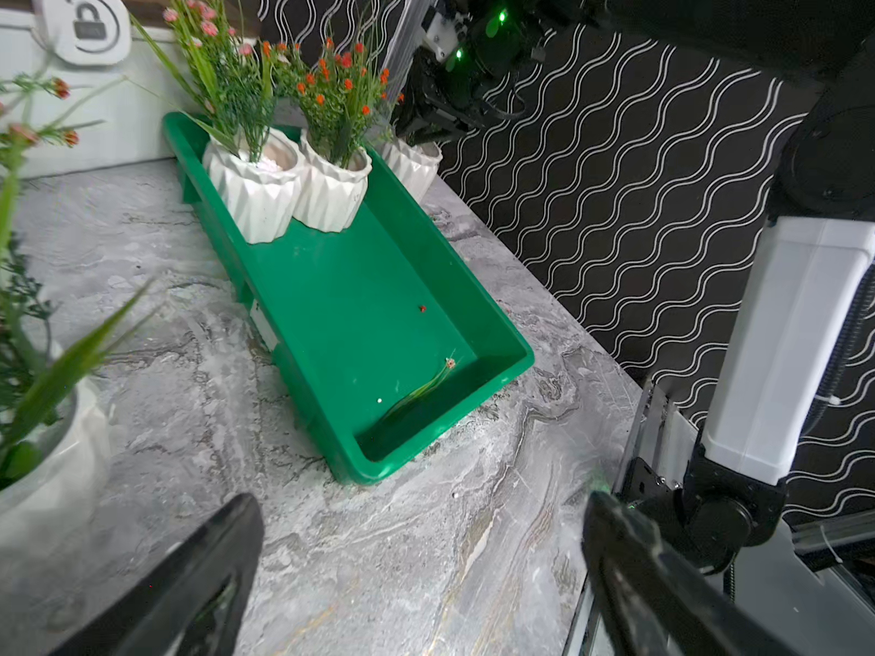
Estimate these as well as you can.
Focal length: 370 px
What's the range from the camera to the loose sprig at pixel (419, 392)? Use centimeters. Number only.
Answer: 37.0
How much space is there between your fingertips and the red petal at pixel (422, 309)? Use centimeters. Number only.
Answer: 35.6
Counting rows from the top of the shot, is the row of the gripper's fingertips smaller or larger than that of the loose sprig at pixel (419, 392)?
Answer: larger
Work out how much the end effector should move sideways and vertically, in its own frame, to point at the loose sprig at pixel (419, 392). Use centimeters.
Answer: 0.6 left / 14.7 down
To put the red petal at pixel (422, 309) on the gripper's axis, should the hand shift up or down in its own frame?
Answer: down
